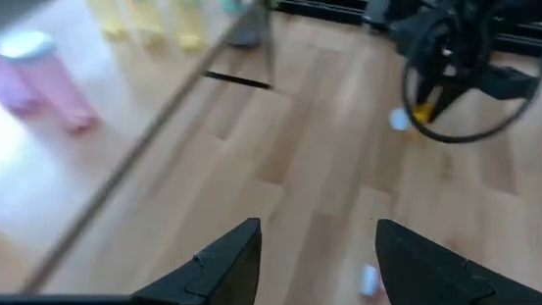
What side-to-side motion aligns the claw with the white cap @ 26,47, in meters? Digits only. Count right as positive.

-0.158

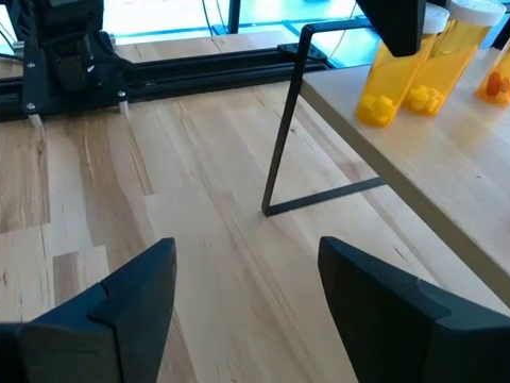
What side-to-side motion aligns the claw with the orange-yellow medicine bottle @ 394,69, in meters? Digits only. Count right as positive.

+0.081

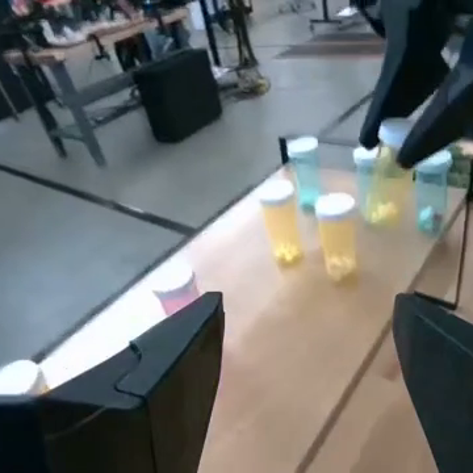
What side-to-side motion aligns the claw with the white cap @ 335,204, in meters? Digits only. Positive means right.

+0.027

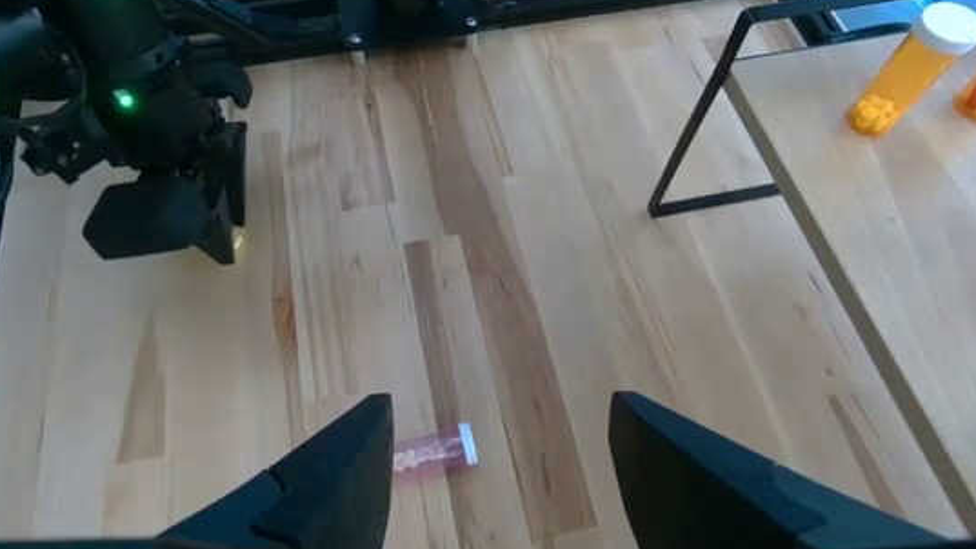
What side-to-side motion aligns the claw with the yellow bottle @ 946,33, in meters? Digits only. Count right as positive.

+0.207

